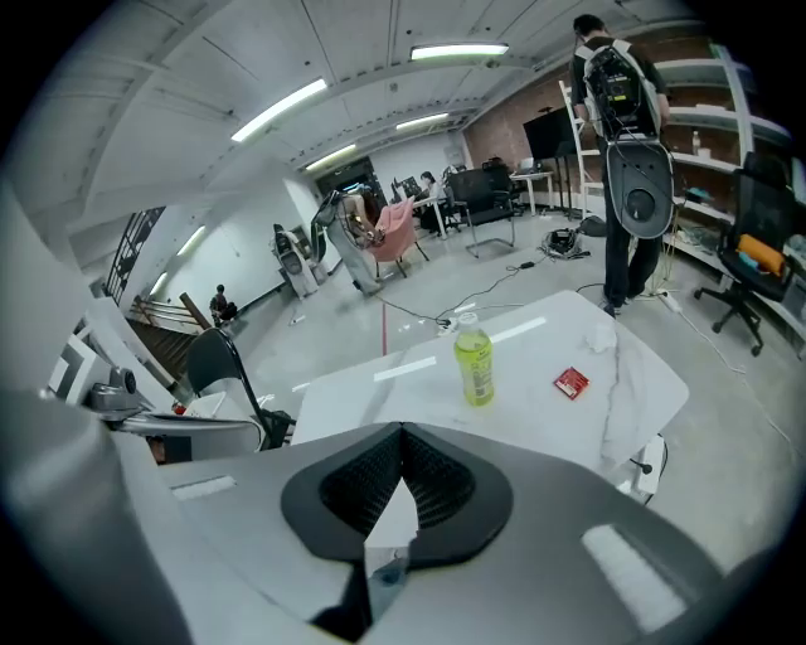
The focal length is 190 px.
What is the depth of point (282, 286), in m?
3.887
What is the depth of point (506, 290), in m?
1.368
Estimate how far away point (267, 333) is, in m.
2.694
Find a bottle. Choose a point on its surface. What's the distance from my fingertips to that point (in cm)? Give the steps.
Where the fingertips would meet: at (392, 418), depth ≈ 10.7 cm
Bottle: at (475, 362), depth ≈ 28.9 cm
Ahead = object depth - fingertip depth = 28.9 - 10.7 = 18.2 cm
Right of the fingertips ≈ 12.0 cm
Down from the fingertips ≈ 0.0 cm
Distance = √(ahead² + right² + down²) = √(18.2² + 12.0² + 0.0²) = 21.8 cm
